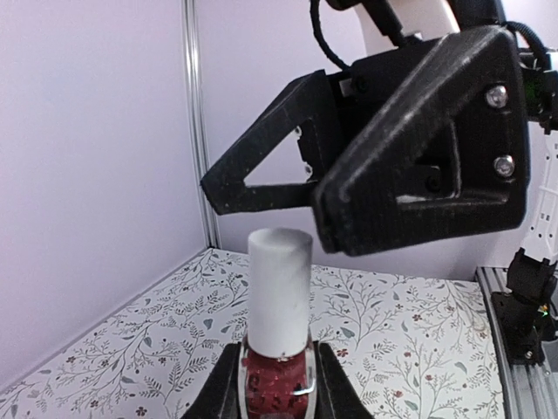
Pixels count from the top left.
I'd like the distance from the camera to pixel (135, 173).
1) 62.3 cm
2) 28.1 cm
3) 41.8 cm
1)
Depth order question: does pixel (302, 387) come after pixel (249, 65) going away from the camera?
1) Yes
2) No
2)
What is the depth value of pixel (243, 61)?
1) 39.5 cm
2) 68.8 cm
2)
